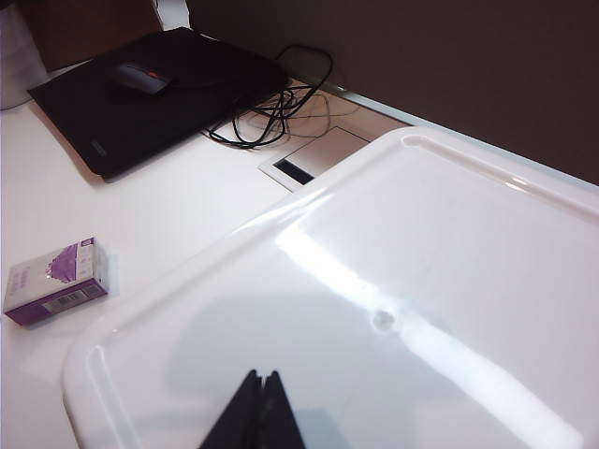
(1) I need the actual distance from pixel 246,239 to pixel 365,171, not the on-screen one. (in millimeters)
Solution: 58mm
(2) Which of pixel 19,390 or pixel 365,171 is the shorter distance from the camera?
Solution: Pixel 365,171
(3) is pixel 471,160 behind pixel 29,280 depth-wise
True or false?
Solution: False
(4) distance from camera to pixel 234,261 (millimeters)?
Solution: 152mm
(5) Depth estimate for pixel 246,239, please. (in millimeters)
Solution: 157mm
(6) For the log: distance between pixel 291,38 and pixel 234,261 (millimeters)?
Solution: 458mm
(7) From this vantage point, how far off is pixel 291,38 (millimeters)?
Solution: 538mm
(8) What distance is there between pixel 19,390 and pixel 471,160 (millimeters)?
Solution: 349mm
